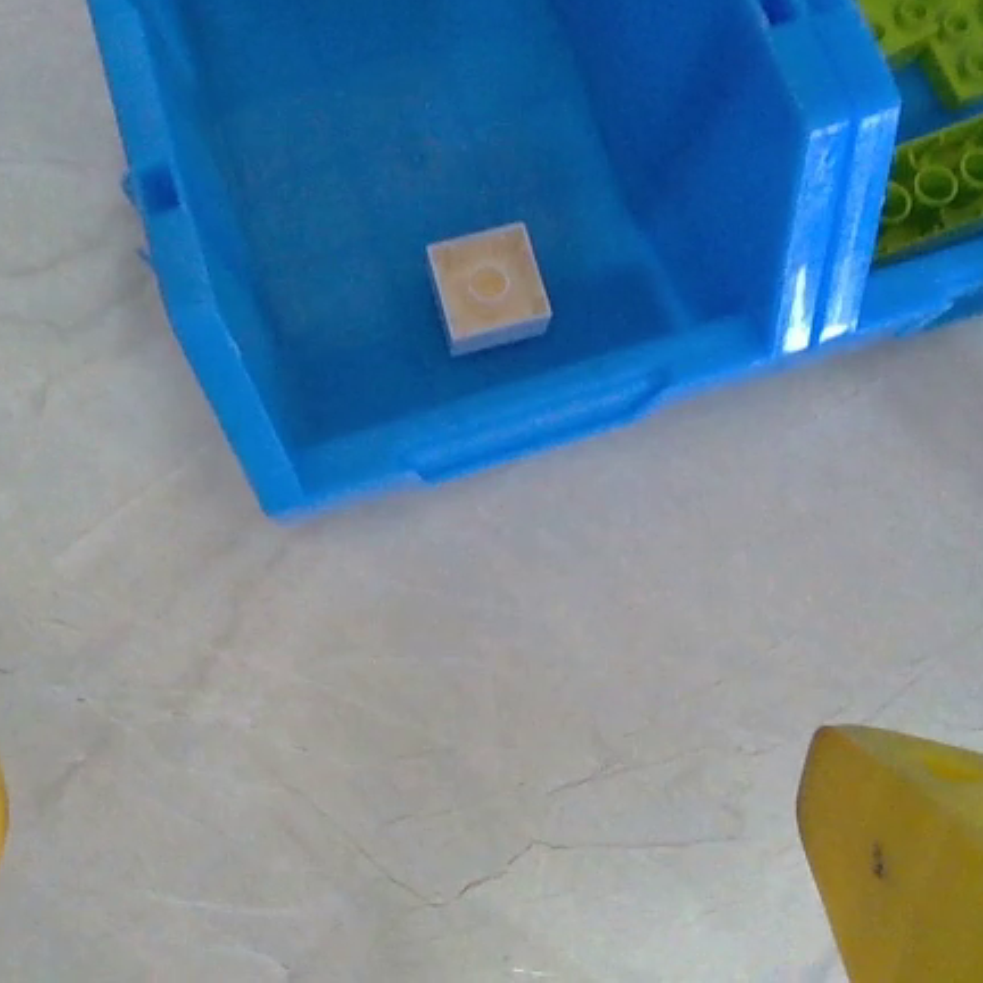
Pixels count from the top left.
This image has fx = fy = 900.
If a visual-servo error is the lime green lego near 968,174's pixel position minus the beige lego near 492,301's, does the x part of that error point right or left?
right
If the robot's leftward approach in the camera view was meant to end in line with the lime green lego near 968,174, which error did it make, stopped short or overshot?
overshot
